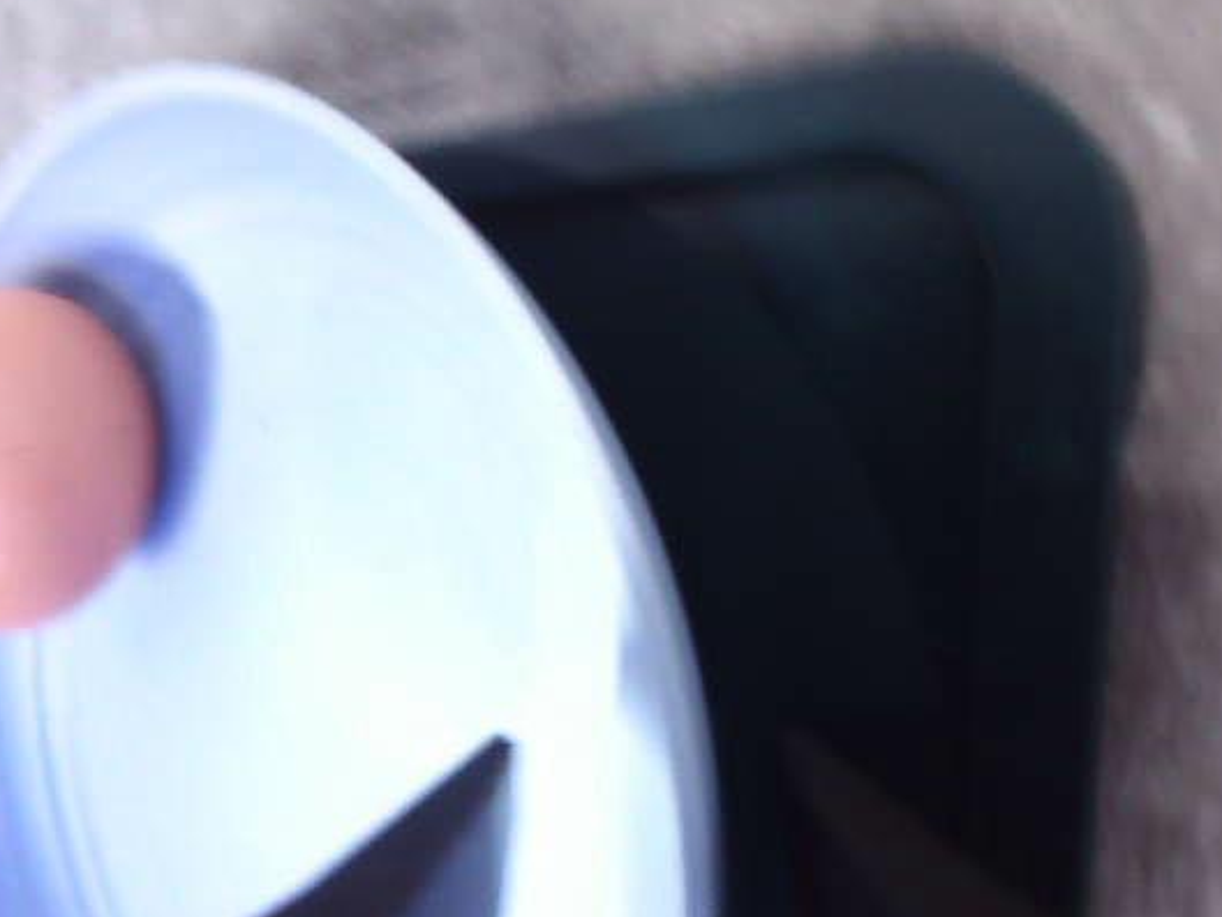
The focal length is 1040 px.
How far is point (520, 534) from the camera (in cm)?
13.1
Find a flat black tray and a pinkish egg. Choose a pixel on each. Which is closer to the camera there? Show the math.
Flat black tray: at (929, 423), depth ≈ 10.6 cm
Pinkish egg: at (3, 458), depth ≈ 15.3 cm
Compare the depths: 10.6 < 15.3
Closer to the camera: flat black tray
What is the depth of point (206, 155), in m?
0.14
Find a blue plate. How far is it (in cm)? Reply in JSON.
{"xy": [398, 585], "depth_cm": 14.7}
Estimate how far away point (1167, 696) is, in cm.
10.1
